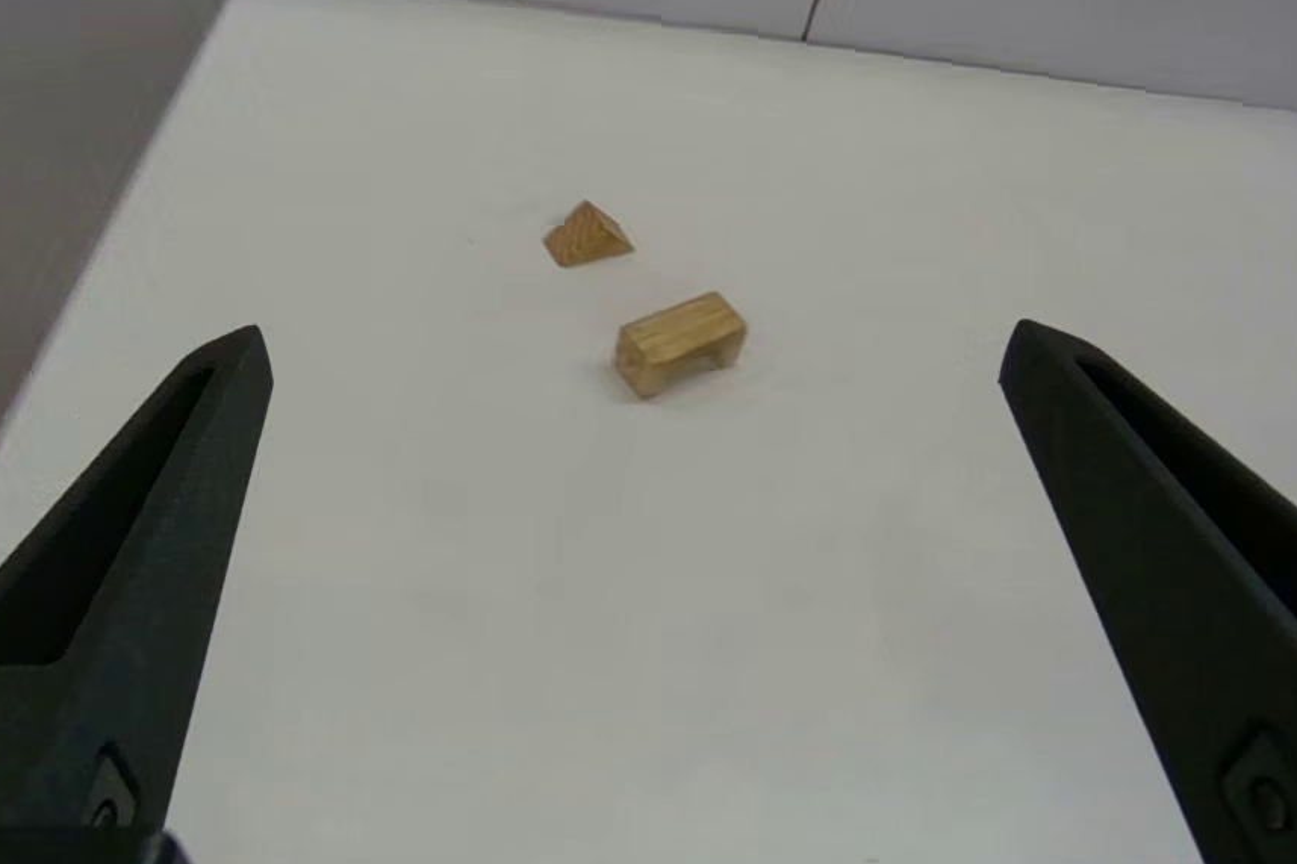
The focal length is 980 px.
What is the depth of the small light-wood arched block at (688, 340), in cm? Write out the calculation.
Physical size: about 6.9 cm
Endpoints: (617, 370), (742, 318)
Size in pixels = sqrt((742 - 617)^2 + (370 - 318)^2) = 135 px
Depth = focal length * physical size / size in pixels = 980 * 6.9 / 135 = 50.1 cm
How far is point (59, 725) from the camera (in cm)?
6.8
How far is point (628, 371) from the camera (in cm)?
49.1
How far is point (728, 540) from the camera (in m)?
0.45
